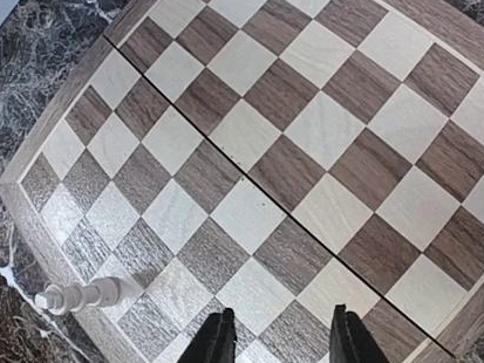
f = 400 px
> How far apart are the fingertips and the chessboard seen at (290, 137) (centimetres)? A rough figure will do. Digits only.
12
